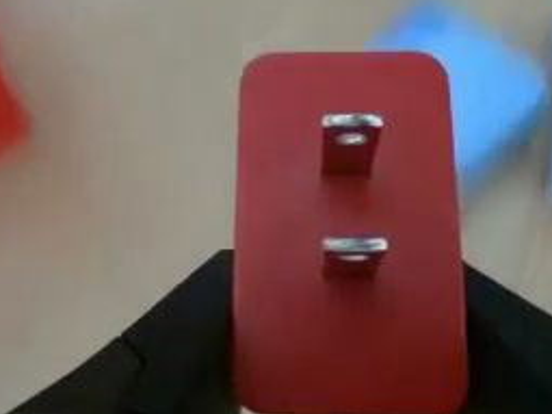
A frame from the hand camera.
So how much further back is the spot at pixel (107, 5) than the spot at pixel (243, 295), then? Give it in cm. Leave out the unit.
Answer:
15.2
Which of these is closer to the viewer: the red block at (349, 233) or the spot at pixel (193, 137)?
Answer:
red block at (349, 233)
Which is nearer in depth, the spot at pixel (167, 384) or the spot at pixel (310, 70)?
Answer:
spot at pixel (167, 384)
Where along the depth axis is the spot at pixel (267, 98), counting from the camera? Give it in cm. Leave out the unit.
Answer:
8.9
